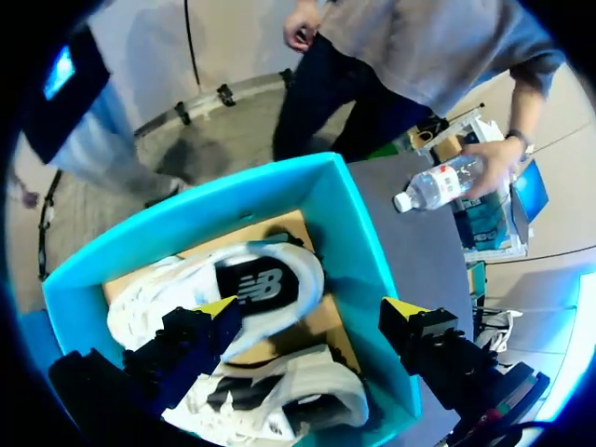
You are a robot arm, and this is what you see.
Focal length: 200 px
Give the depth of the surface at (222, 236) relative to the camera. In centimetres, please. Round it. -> 23 cm
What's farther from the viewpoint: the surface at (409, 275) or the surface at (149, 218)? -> the surface at (409, 275)
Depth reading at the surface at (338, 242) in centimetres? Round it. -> 18 cm
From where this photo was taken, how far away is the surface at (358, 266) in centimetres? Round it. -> 16 cm
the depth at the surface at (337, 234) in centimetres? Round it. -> 18 cm
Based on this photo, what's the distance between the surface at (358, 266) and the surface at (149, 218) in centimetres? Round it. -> 17 cm
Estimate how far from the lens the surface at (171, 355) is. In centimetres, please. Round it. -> 4 cm
